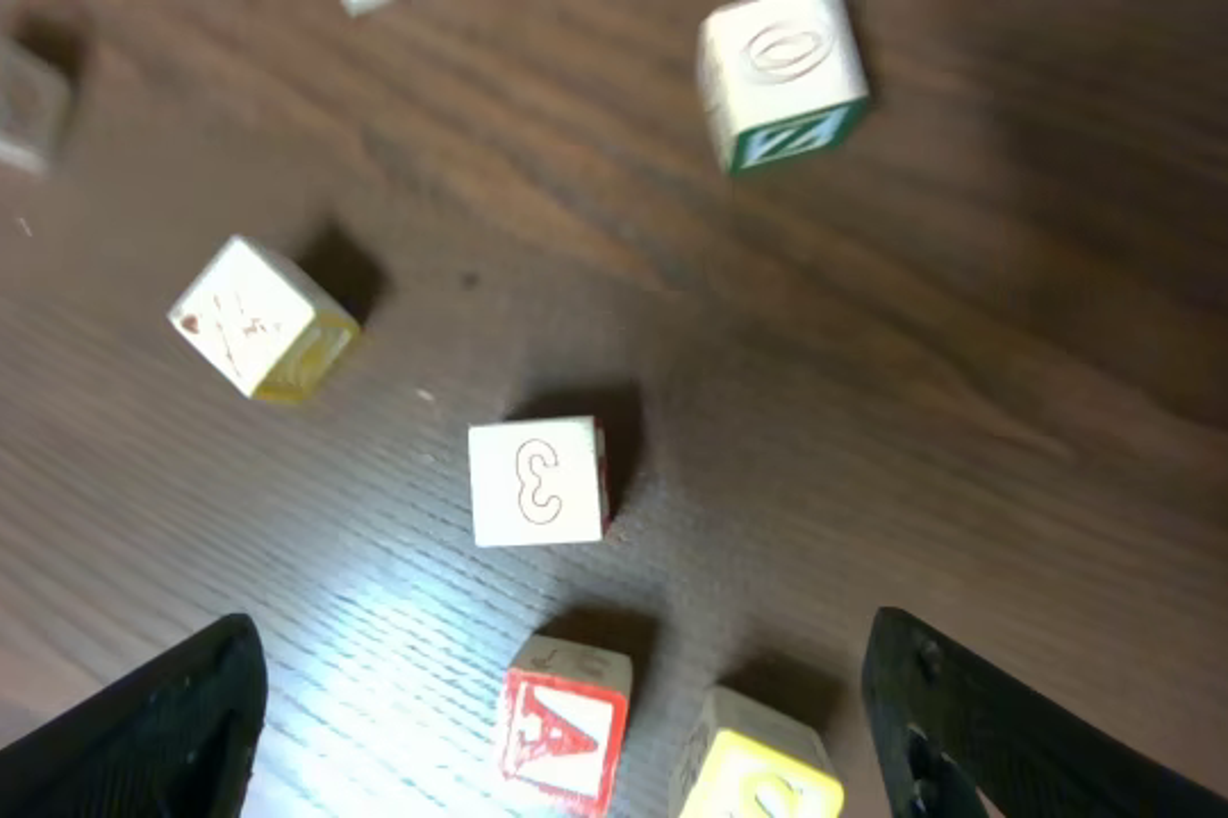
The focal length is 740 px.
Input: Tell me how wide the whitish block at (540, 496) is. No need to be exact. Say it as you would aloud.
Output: Three centimetres.
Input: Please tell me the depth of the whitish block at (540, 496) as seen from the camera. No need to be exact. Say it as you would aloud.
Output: Seventeen centimetres.
